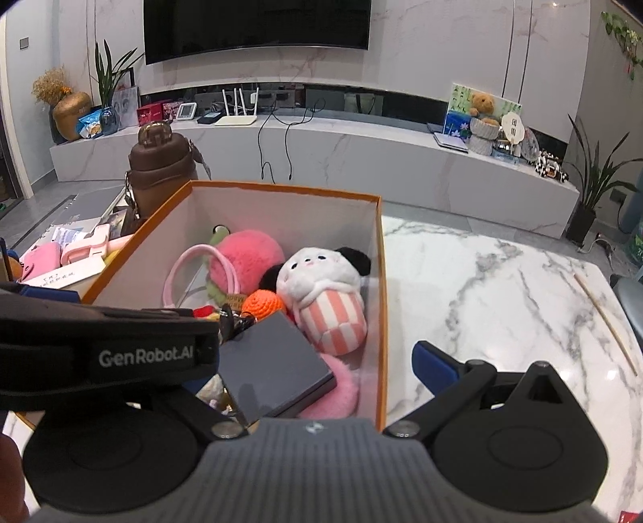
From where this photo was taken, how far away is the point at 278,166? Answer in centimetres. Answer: It's roughly 137.3 centimetres from the lens.
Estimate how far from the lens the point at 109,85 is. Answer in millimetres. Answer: Close to 1269 millimetres.
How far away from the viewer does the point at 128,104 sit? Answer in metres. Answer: The depth is 1.431 metres.
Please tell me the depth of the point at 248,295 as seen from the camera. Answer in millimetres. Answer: I'd say 309 millimetres.
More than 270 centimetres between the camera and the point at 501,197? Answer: Nope.
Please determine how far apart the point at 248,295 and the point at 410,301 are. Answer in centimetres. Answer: ~19.0 centimetres
